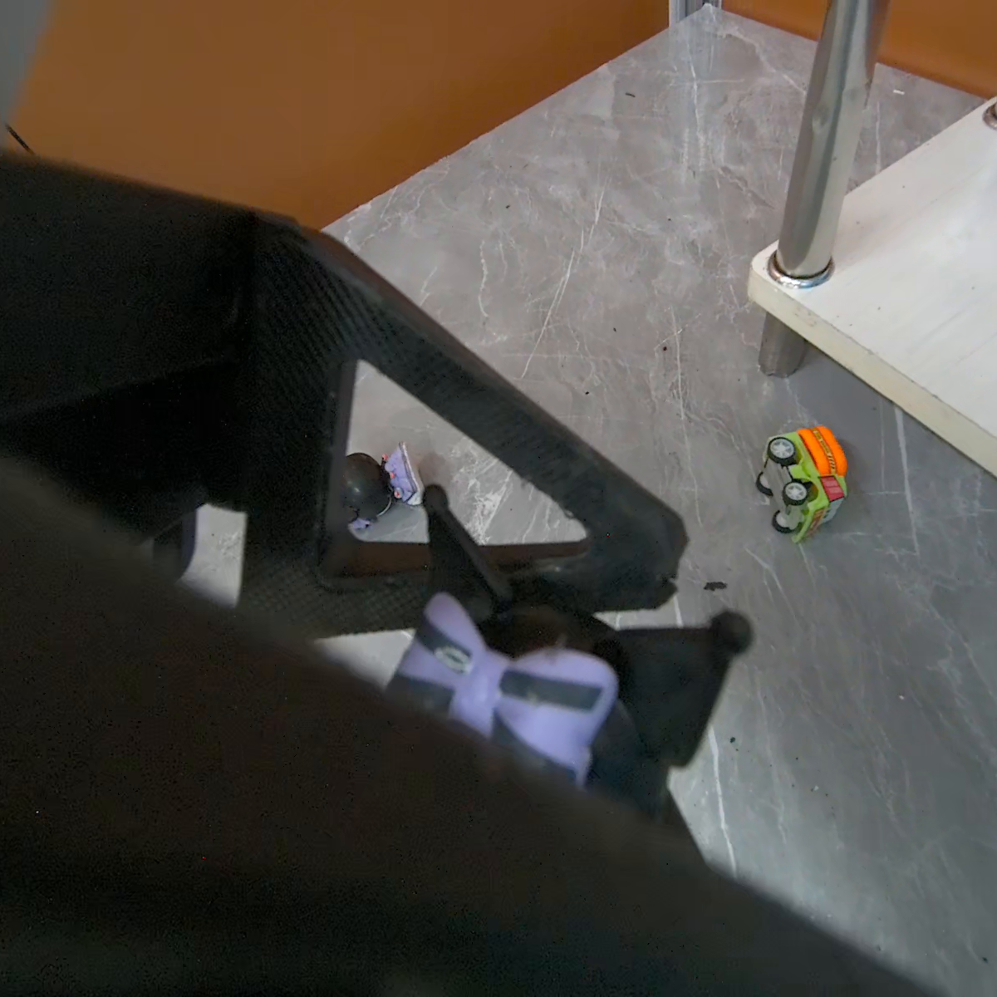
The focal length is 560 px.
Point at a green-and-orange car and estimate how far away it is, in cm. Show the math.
Position in the image: (807, 465)
Opposite edges: (785, 433), (821, 522)
Apparent size = √((821 - 785)² + (522 - 433)²) = 96 px
Actual size ≈ 4.3 cm
Distance = focal length × actual size / apparent size = 560 × 4.3 / 96 = 25.1 cm
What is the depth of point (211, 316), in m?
0.079
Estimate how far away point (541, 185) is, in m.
0.475
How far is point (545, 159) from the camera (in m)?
0.495
